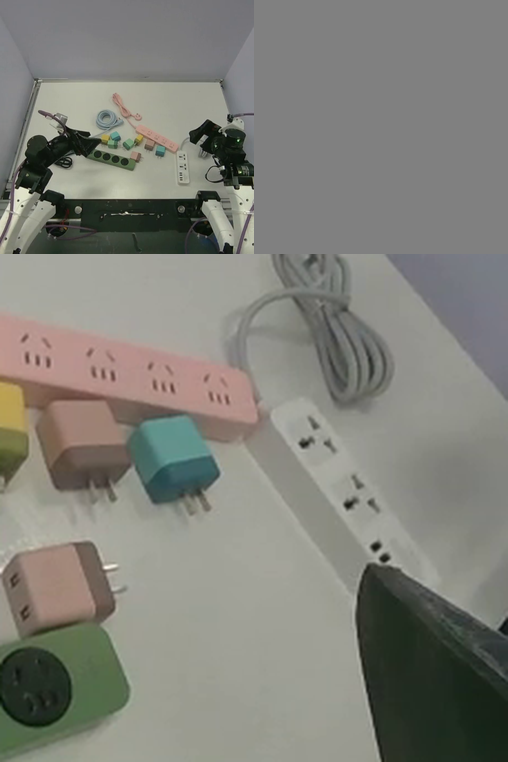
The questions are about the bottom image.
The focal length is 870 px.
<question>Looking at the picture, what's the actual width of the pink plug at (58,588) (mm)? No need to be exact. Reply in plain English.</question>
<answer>I'd put it at 51 mm.</answer>
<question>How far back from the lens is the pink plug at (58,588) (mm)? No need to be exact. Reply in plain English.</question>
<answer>It's about 428 mm away.</answer>
